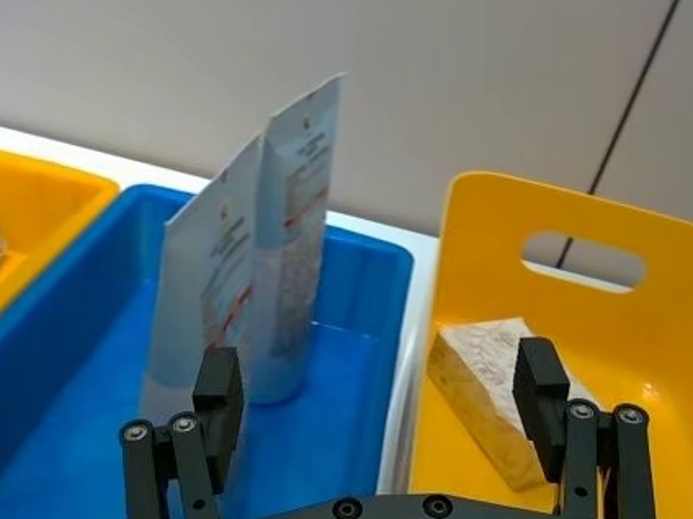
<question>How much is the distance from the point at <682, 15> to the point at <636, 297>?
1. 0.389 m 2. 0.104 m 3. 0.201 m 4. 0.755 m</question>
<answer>3</answer>
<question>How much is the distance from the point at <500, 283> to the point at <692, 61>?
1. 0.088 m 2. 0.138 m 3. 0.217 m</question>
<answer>3</answer>
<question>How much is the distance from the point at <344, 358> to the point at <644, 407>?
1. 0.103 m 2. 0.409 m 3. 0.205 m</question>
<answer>3</answer>
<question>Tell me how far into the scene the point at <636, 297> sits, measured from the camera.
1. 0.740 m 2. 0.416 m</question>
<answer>2</answer>
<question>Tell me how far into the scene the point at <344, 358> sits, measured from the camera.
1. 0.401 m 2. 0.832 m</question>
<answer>1</answer>
